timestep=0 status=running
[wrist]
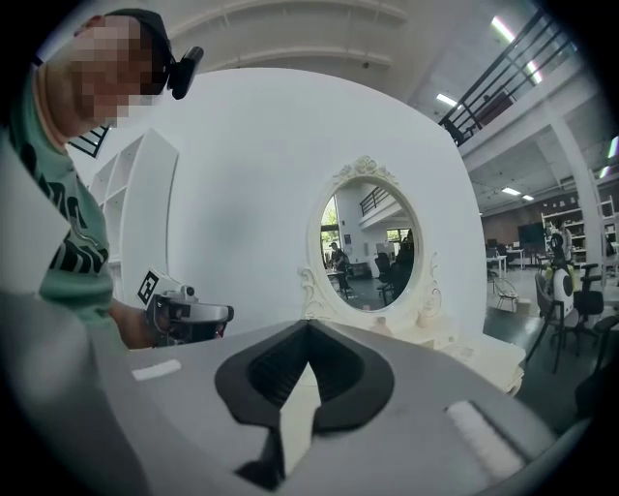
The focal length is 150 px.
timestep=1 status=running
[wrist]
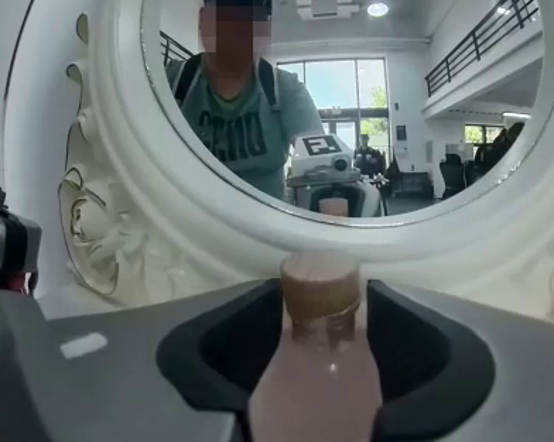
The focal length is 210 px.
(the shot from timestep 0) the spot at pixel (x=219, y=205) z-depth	56.8 cm
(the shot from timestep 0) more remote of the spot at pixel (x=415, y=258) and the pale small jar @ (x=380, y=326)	The spot at pixel (x=415, y=258)
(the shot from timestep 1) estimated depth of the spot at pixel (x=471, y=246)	10.4 cm
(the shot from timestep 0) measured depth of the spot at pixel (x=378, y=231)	60.1 cm
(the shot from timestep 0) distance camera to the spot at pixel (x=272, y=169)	57.5 cm
